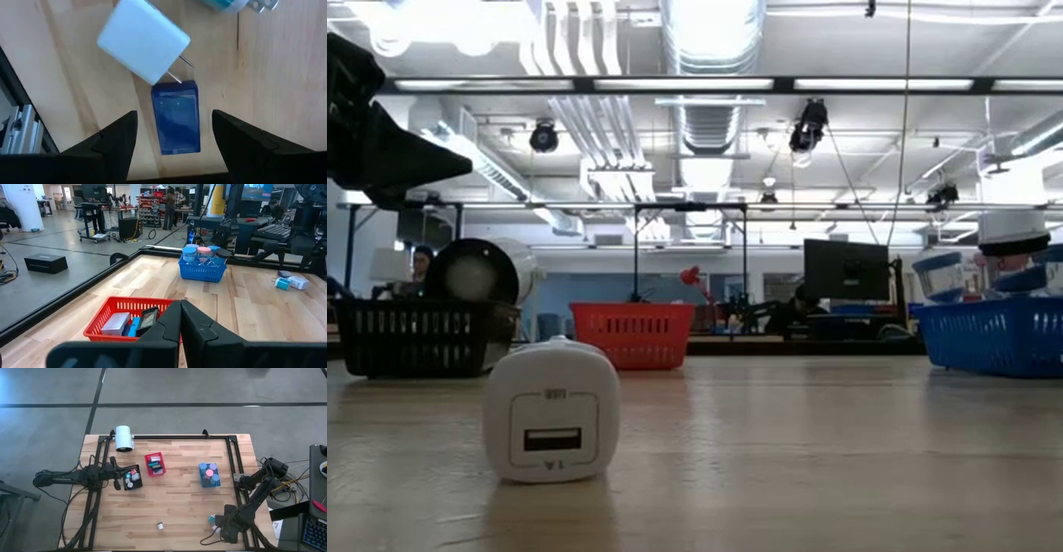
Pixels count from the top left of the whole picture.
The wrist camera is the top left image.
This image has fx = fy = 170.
I need to move sideways to line up with the white plug near x=143, y=41, and the move is 2.2cm to the left.
Along the gripper's pointing direction, the blue block near x=175, y=123 lies ahead of the fingertips by 2.1cm.
In the gripper's camera frame, the direction toward the white plug near x=143, y=41 is up.
Looking through the camera, the white plug near x=143, y=41 is about 9.9cm away.
